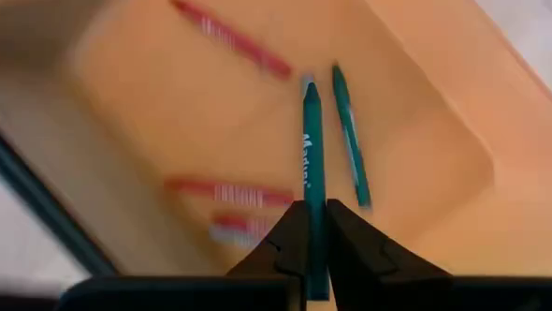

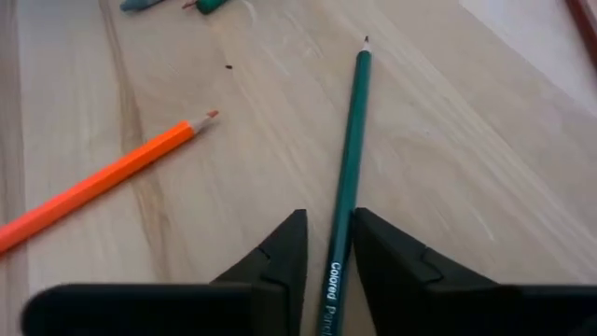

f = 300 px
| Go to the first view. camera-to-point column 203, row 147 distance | 0.204 m |
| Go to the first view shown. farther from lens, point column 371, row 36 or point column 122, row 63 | point column 122, row 63 |
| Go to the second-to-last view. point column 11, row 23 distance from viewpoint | 0.168 m |
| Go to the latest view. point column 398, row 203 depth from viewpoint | 0.087 m |
